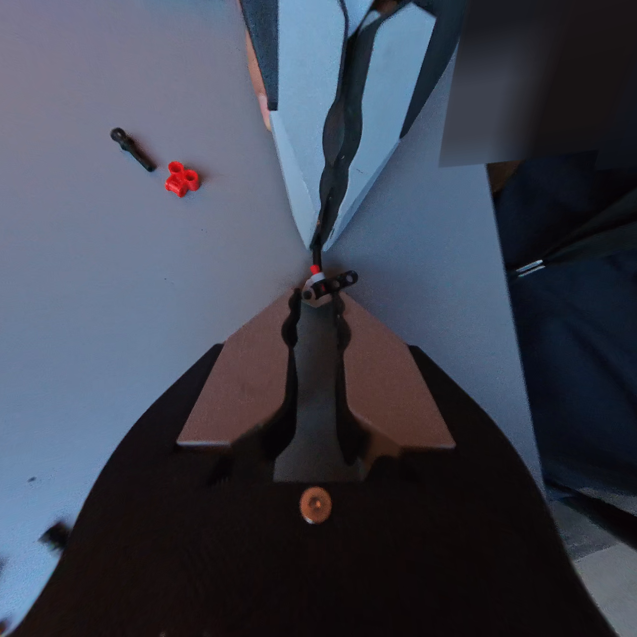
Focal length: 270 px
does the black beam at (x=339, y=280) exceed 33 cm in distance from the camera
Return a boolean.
False
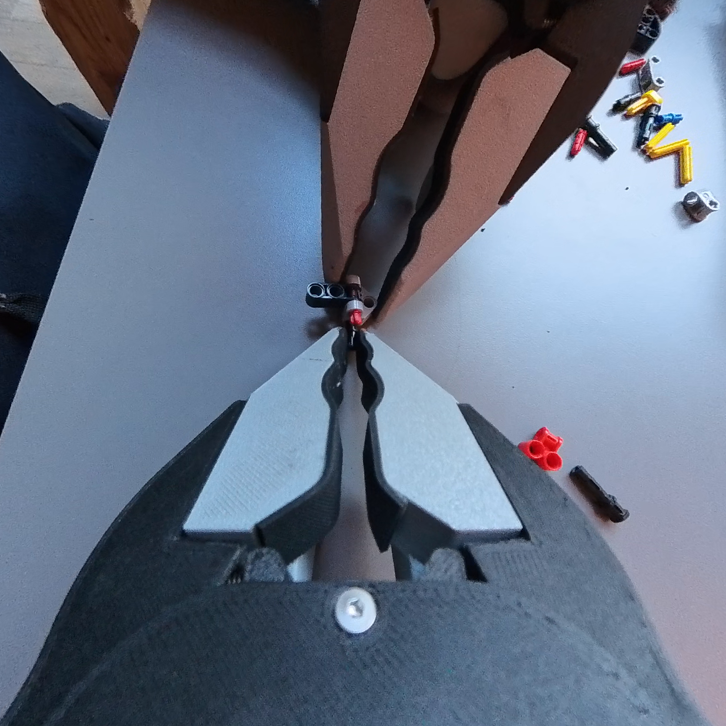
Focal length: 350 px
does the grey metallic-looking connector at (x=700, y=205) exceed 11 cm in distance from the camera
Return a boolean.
True
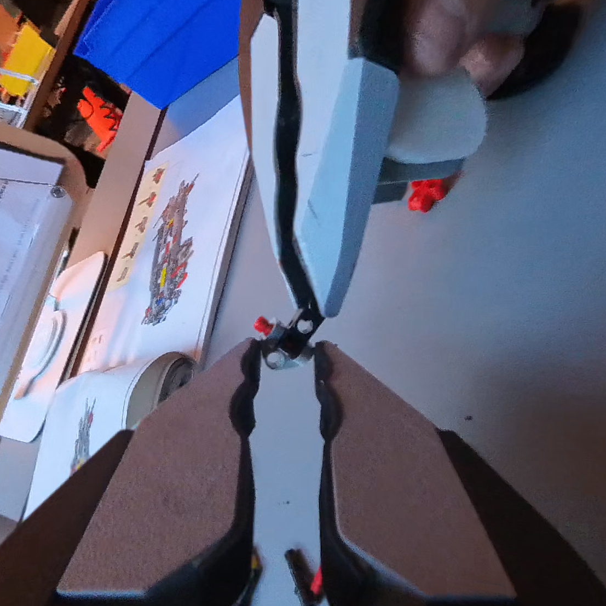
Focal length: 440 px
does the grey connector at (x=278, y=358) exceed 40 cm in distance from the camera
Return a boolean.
False
